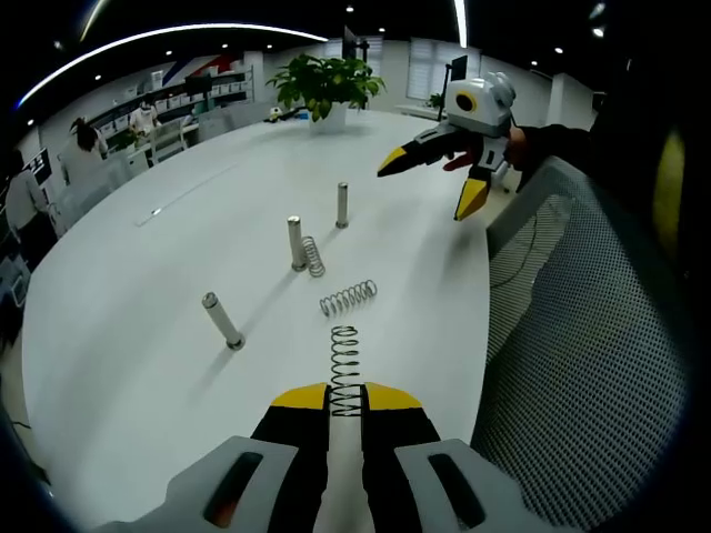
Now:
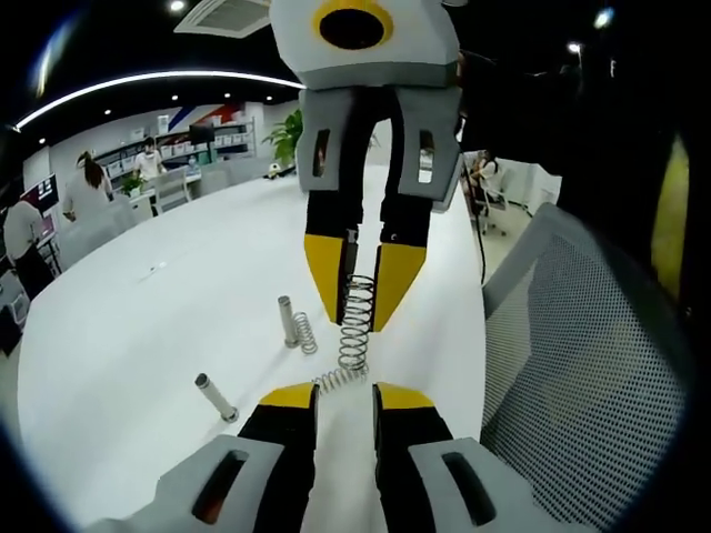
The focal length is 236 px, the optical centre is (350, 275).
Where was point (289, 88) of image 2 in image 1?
[291, 36]
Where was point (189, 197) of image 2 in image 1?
[186, 145]
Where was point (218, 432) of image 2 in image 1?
[223, 361]
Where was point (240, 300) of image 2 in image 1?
[245, 230]
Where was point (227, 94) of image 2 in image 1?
[224, 45]
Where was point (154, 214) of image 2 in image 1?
[150, 166]
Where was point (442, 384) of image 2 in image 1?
[448, 312]
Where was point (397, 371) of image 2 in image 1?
[404, 296]
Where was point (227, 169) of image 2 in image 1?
[225, 116]
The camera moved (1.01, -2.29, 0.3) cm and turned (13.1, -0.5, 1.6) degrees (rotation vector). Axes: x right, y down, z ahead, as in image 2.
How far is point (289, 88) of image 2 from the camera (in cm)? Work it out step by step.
In image 1: (291, 36)
Lens distortion: too large to triangulate
Depth by eye ≈ 462.4 cm
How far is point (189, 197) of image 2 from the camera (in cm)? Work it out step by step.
In image 1: (186, 145)
Lens distortion: too large to triangulate
Depth by eye ≈ 235.4 cm
